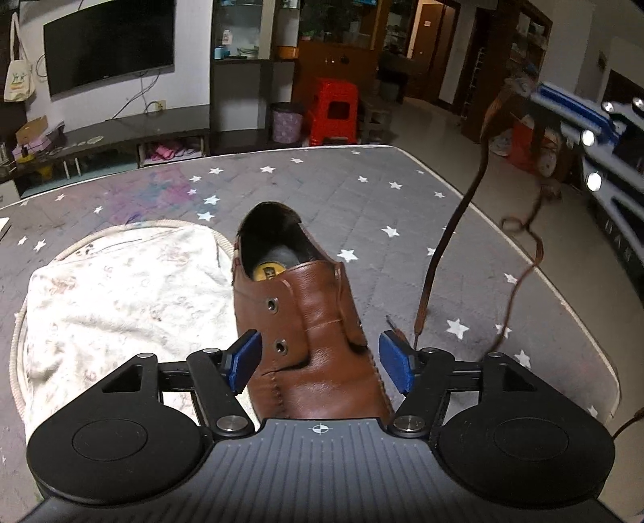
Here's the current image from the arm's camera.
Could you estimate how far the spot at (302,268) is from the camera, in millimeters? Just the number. 206
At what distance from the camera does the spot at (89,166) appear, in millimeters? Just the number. 1489
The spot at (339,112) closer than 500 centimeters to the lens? yes
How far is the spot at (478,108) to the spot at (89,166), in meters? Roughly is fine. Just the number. 3.95
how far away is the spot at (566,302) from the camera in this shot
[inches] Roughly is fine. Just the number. 14
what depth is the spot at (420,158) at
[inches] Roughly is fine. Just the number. 92
